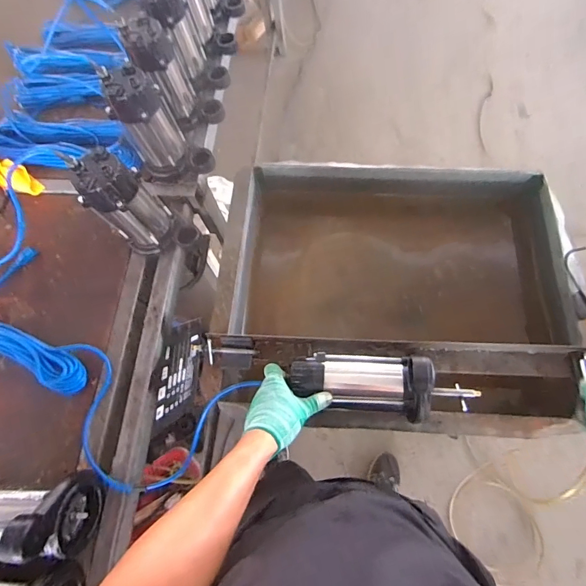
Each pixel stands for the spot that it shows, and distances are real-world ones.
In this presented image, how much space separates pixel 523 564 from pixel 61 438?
1.395 m

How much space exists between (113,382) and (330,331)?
46.3cm

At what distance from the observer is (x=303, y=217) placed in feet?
3.473

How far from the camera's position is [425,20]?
2.011 meters

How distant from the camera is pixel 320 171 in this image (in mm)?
876

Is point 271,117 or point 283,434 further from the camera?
point 271,117

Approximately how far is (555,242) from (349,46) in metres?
1.764

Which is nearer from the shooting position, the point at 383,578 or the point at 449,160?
the point at 383,578

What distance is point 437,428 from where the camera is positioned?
2.147ft

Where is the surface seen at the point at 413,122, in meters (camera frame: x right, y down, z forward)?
(0.599, -0.844, 1.769)

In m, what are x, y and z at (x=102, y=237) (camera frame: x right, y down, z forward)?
(-0.424, -0.127, 0.866)

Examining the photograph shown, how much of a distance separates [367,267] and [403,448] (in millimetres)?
744

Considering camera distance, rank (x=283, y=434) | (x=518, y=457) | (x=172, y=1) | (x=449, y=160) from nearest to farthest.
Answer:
(x=283, y=434) < (x=172, y=1) < (x=518, y=457) < (x=449, y=160)

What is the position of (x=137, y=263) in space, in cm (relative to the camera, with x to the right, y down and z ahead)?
(-34.1, -6.7, 84.9)

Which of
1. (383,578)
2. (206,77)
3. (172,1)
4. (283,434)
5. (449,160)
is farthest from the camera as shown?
(449,160)

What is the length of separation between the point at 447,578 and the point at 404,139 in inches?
70.78

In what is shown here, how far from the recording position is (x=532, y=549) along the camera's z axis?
1197 millimetres

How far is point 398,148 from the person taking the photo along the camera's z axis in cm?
176.7

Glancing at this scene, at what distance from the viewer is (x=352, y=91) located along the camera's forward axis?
187.5 centimetres

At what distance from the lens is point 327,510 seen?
438 mm

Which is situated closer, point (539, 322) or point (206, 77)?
point (539, 322)

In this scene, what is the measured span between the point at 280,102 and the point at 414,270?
1339 mm

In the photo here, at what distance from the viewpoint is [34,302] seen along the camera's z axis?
33.31 inches
